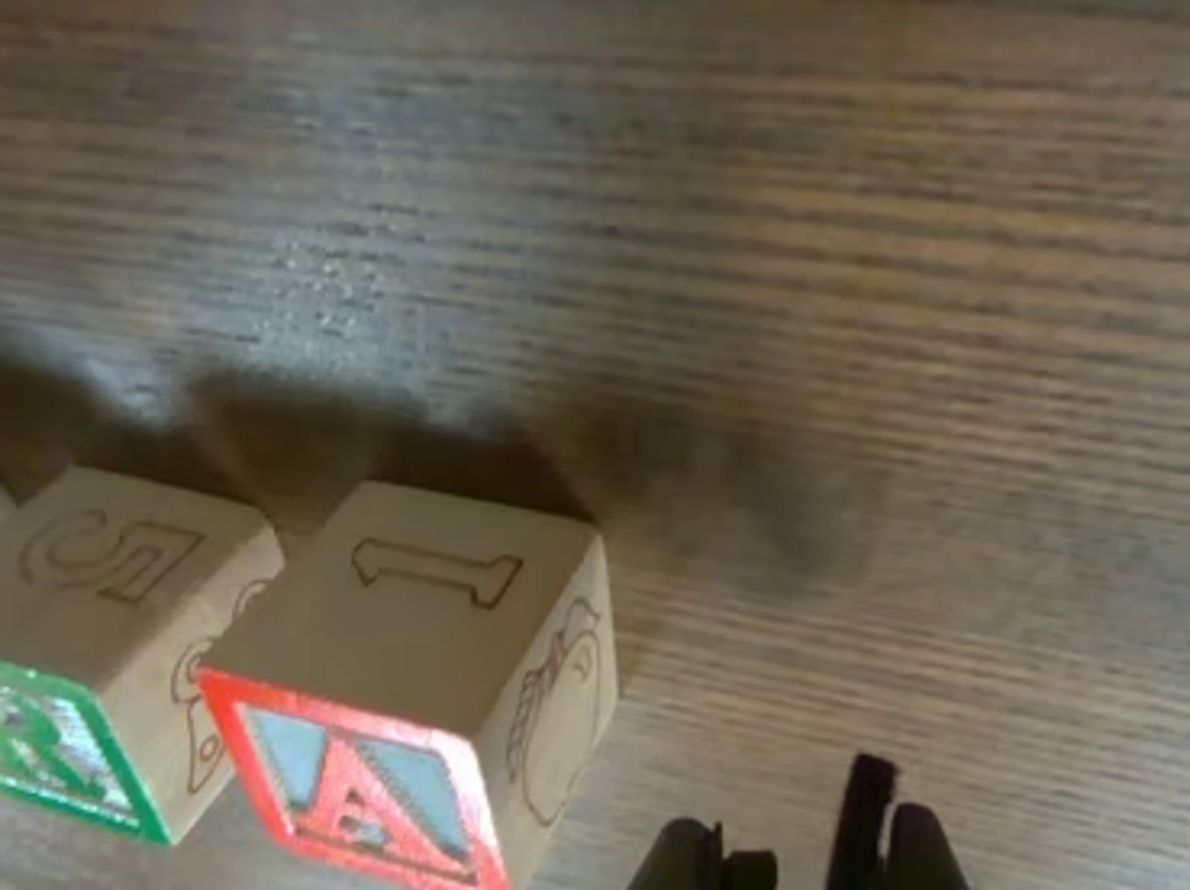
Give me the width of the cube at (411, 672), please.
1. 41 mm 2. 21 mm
1. 41 mm

